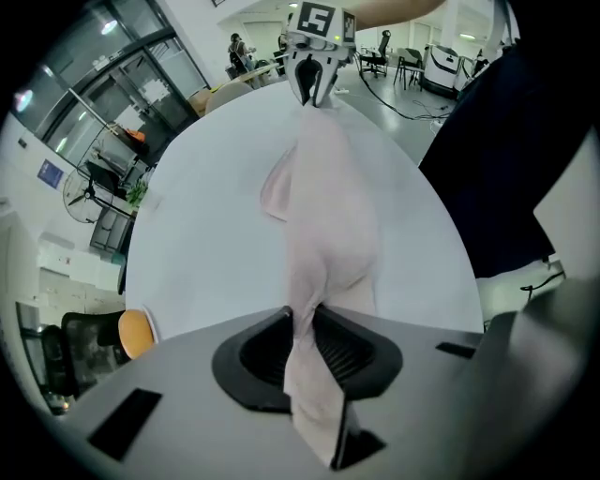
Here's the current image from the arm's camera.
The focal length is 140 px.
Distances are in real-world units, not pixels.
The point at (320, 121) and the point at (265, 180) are 168 mm apart.
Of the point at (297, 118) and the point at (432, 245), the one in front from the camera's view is the point at (432, 245).
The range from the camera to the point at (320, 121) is 227 mm.
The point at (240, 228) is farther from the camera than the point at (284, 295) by 39 mm.
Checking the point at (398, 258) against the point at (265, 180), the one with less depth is the point at (398, 258).
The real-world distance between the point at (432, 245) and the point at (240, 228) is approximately 243 mm.
